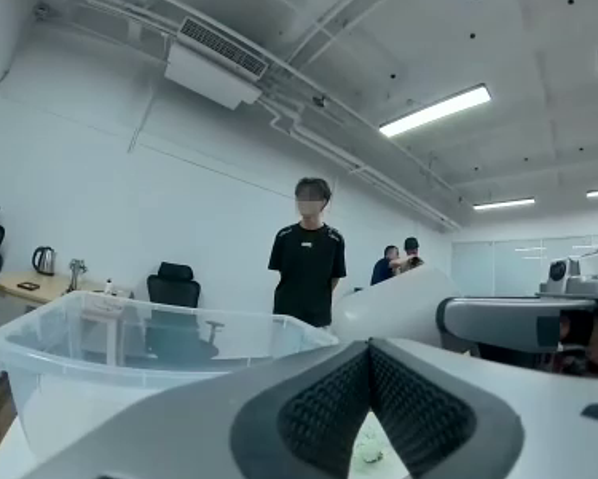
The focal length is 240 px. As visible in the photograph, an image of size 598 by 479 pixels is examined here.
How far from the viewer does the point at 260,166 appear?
10.266 feet

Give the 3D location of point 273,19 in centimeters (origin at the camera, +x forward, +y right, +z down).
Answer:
(195.1, -40.1, -218.1)

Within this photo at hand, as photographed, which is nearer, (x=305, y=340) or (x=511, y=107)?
(x=305, y=340)

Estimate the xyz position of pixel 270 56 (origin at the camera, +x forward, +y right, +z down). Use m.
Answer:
(1.919, -0.352, -1.649)

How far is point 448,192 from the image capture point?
474.8 cm

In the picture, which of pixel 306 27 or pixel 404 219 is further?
pixel 404 219

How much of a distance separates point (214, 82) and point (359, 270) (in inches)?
131.66

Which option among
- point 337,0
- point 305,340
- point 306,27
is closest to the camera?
point 305,340

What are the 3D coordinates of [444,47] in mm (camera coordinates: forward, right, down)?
(1823, 1455, -2133)

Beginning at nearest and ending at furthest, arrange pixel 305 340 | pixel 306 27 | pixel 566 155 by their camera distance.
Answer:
pixel 305 340
pixel 306 27
pixel 566 155

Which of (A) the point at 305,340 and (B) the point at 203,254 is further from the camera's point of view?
(B) the point at 203,254

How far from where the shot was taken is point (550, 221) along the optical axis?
340.7 cm

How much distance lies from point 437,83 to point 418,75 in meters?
0.29

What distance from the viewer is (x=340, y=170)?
12.580 ft

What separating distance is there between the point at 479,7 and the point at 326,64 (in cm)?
187.1

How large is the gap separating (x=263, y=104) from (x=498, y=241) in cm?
561.3

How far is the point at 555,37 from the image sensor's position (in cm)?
103.2

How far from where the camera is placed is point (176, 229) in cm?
260.4

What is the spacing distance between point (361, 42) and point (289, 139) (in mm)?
1640

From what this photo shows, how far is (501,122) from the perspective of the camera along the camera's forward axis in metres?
2.57

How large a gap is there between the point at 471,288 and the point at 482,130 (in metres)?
3.69

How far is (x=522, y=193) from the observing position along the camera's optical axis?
3980 millimetres

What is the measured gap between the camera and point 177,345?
713 mm
